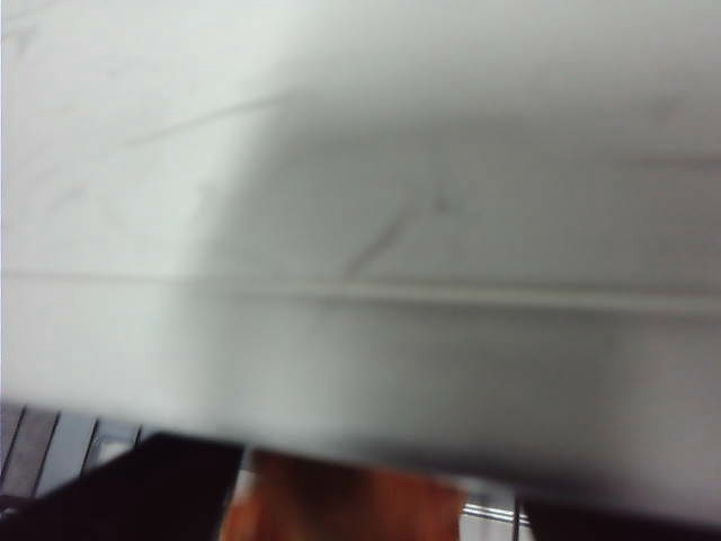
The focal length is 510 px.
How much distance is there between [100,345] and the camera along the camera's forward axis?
99mm

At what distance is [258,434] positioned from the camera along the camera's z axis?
0.10m

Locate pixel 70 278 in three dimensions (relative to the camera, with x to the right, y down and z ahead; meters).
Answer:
(-0.055, 0.002, 0.095)

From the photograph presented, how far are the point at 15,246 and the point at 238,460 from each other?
0.186 feet

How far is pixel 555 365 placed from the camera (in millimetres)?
84

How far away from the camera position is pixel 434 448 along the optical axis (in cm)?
8.8

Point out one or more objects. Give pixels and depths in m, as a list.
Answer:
- bread [338, 506]: 0.138 m

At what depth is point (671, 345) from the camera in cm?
8.5

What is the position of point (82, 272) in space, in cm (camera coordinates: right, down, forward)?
(-5.2, 0.1, 9.3)

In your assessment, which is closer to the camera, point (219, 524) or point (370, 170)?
point (219, 524)

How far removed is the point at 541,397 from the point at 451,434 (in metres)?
0.02

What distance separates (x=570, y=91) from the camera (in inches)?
3.81

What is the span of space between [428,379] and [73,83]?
86 mm

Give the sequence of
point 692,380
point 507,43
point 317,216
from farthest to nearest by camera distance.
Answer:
point 317,216, point 507,43, point 692,380

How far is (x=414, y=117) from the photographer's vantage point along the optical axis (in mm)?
131

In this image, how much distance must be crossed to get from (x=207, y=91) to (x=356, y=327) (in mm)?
45

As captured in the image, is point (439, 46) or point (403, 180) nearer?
point (439, 46)

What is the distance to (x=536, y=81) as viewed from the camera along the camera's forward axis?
0.10m
